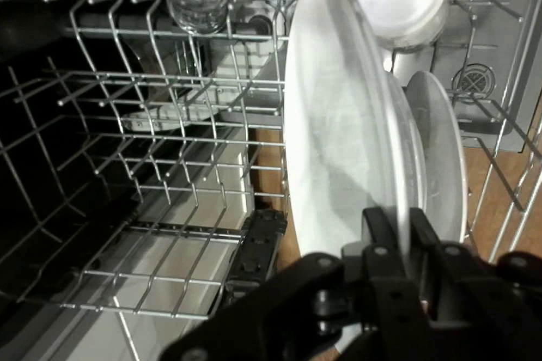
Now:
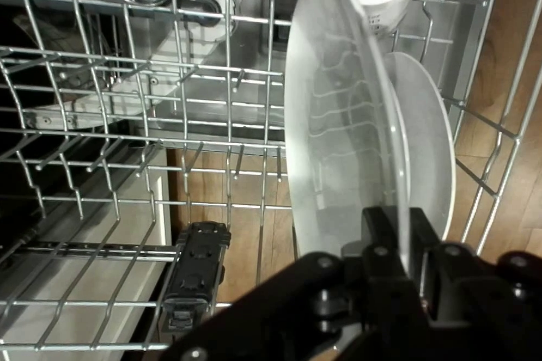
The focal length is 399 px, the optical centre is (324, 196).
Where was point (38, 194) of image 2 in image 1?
[137, 184]
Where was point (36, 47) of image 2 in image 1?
[126, 71]
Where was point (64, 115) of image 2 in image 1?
[150, 122]
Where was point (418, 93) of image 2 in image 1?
[439, 116]
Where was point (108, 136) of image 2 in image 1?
[185, 139]
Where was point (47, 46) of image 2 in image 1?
[135, 69]
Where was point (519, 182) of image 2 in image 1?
out of view
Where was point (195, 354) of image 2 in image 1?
on the gripper
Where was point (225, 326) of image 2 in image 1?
on the gripper
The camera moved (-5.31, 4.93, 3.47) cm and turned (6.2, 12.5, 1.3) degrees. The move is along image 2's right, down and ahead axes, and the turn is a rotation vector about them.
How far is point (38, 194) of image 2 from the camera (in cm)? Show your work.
Same point in image 1: (137, 184)
Lens distortion: small
Without the rotation = (137, 184) rotated by (-6.2, -12.5, -1.3) degrees = (16, 235)
Parallax in y = 235 − 194 = 41 px
Pixels from centre = 235 − 196 = 39 px
Depth = (focal length × move down − pixels from centre × move ahead) / parallax = (399 × 4.93 − 39 × 3.47) / 41 = (1967.07 − 135.33) / 41 = 1831.74 / 41 = 44.7 cm
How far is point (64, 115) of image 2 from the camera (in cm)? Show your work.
Same point in image 1: (150, 122)
Lens distortion: small
Without the rotation = (150, 122) rotated by (-6.2, -12.5, -1.3) degrees = (36, 165)
Parallax in y = 165 − 115 = 50 px
Pixels from centre = 165 − 196 = -31 px
Depth = (focal length × move down − pixels from centre × move ahead) / parallax = (399 × 4.93 − (-31) × 3.47) / 50 = (1967.07 − (-107.57)) / 50 = 2074.64 / 50 = 41.5 cm
